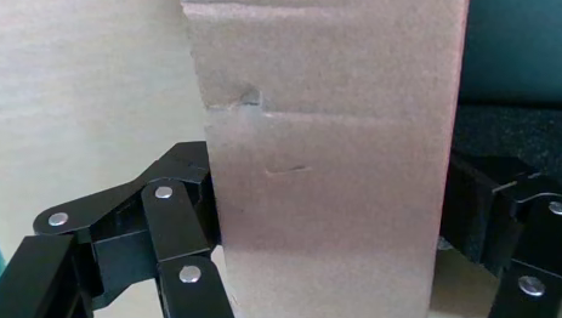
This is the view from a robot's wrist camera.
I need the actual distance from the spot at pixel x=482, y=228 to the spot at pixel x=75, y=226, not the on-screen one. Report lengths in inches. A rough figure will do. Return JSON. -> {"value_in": 4}
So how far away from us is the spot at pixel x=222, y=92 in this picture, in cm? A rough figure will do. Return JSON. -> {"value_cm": 12}
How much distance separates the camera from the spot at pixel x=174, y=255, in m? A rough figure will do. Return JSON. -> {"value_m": 0.10}
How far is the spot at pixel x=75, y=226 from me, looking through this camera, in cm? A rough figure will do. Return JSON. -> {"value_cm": 11}
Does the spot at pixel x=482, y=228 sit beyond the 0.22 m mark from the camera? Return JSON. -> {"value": false}
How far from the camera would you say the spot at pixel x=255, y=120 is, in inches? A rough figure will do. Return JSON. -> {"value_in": 5}
